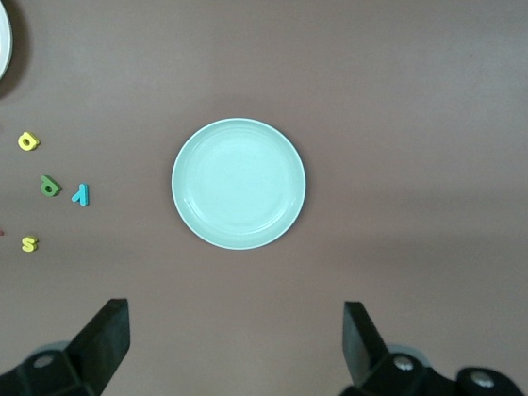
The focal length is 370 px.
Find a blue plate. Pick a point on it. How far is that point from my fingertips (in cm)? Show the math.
Where the fingertips would meet: pixel (239, 309), depth: about 16.4 cm
Blue plate: pixel (239, 174), depth: about 55.6 cm
Forward = object depth - fingertip depth = 55.6 - 16.4 = 39.2 cm
Right of the fingertips: about -2.7 cm
Down from the fingertips: about -6.3 cm
Total distance = sqrt(forward^2 + right^2 + down^2) = sqrt(39.2^2 + (-2.7)^2 + (-6.3)^2) = 39.8 cm
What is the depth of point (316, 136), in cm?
54.7
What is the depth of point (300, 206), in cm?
53.9
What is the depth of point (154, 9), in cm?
52.3
